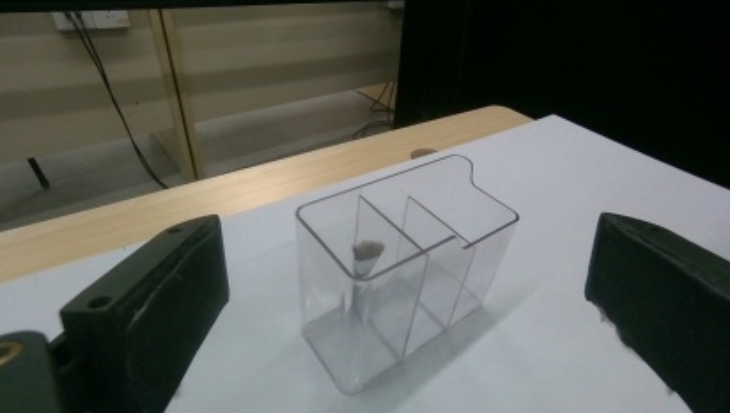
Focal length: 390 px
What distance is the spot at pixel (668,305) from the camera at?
About 7.0 centimeters from the camera.
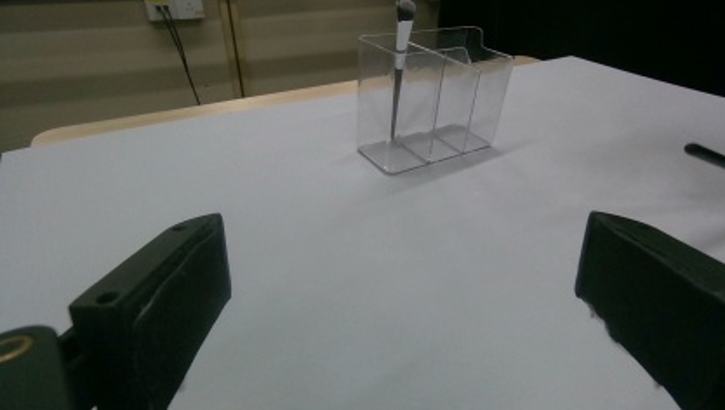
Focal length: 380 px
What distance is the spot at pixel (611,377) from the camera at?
About 17.9 centimeters from the camera.
